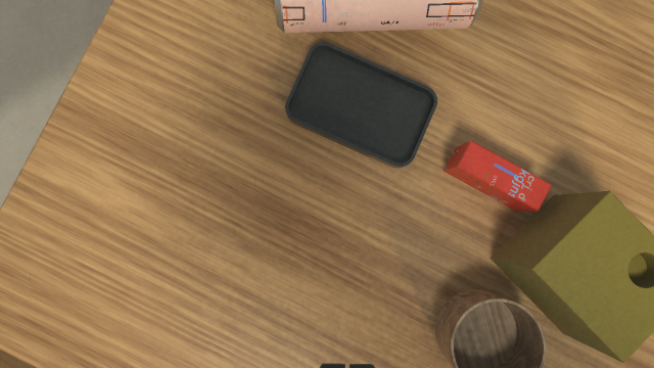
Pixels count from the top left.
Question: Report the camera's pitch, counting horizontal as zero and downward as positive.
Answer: 87°

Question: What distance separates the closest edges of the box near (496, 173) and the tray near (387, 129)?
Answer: 24 millimetres

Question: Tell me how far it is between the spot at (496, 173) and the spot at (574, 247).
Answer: 66 millimetres

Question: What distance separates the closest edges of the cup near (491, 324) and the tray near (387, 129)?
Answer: 96 millimetres

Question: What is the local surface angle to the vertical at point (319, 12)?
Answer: 37°

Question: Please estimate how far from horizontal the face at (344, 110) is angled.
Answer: 0°

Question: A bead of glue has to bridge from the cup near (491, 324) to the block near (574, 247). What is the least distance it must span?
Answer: 13 millimetres

